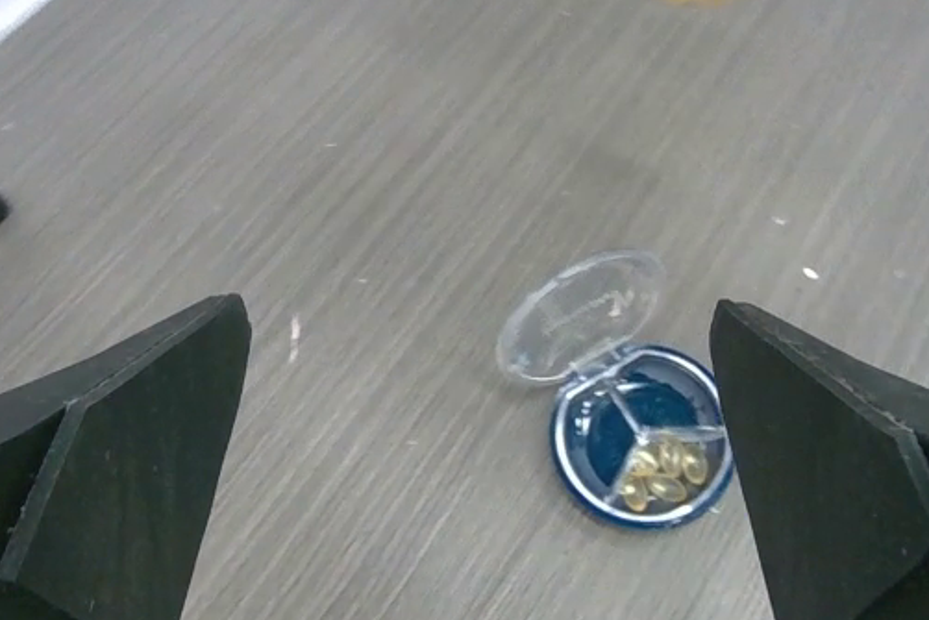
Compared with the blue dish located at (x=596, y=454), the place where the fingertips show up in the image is higher.
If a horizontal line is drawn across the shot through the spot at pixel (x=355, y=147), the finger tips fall below it.
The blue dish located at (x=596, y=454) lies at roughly 32 cm from the camera.
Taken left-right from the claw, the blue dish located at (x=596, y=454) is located 5 cm to the right.
